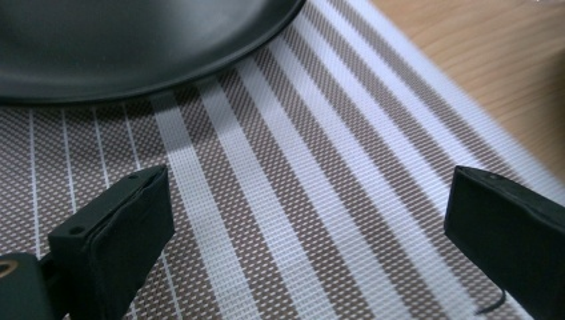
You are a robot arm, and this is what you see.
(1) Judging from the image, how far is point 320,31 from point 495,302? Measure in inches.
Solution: Approx. 6.1in.
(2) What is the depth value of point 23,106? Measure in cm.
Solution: Approx. 9.9cm.
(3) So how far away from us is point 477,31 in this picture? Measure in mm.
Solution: Approx. 183mm.
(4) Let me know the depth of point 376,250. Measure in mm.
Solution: Approx. 106mm.
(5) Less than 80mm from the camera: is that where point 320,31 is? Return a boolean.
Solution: False
